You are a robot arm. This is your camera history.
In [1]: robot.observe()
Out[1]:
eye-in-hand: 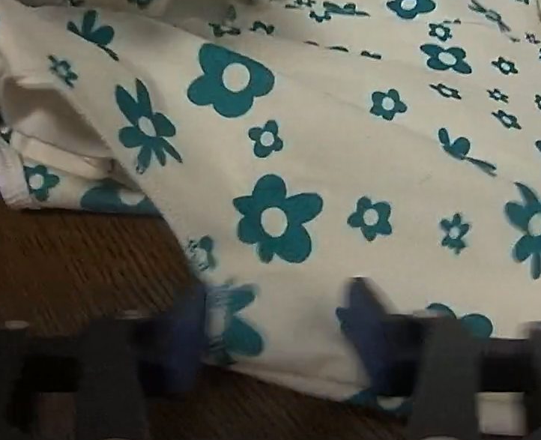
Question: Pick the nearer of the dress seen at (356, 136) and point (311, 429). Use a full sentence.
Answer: Weighing the dress seen at (356, 136) against point (311, 429) for camera distance, the nearer is point (311, 429).

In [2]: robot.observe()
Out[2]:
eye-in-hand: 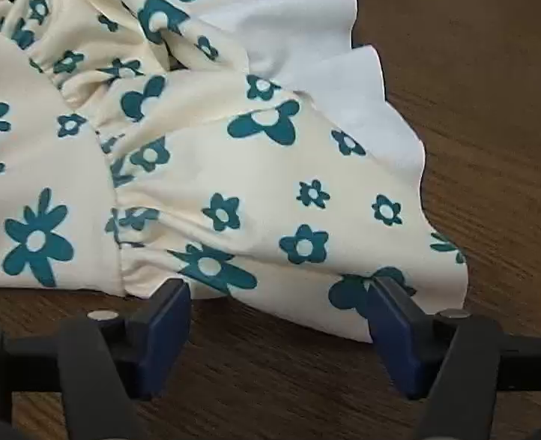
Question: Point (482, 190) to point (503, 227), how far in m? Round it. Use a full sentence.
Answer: The actual distance between point (482, 190) and point (503, 227) is close to 0.02m.

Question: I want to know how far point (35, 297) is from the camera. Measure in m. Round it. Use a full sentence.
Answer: Relative to the camera, point (35, 297) sits at a depth of 0.19m.

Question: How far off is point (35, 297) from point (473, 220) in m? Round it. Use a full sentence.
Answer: The straight-line distance between point (473, 220) and point (35, 297) is 0.18m.

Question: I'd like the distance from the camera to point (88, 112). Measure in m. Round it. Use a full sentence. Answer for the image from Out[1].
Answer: The camera is separated from point (88, 112) by 0.17m.

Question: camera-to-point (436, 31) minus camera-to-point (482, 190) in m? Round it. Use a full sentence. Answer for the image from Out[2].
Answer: Along the optical axis, point (436, 31) is offset behind point (482, 190) by 0.07m.

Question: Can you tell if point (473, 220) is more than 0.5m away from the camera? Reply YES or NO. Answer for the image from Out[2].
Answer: NO

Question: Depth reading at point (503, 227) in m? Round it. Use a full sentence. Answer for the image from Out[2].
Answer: The distance between the lens and point (503, 227) is 0.24m.

